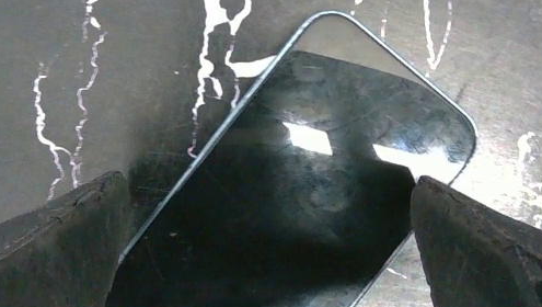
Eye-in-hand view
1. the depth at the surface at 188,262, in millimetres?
159 mm
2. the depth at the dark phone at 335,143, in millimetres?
157 mm
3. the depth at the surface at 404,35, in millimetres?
154 mm
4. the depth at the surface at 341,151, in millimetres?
157 mm
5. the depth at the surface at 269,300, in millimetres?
162 mm
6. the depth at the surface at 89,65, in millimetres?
153 mm
